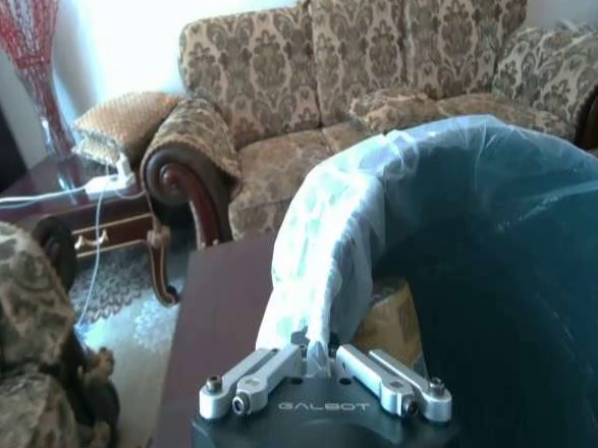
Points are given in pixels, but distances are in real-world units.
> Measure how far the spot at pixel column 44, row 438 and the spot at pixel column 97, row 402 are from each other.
0.9 ft
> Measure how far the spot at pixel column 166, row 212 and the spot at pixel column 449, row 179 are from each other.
4.7 ft
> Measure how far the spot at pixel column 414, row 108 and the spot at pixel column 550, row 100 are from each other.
2.3 ft
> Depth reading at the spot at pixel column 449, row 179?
0.8 ft
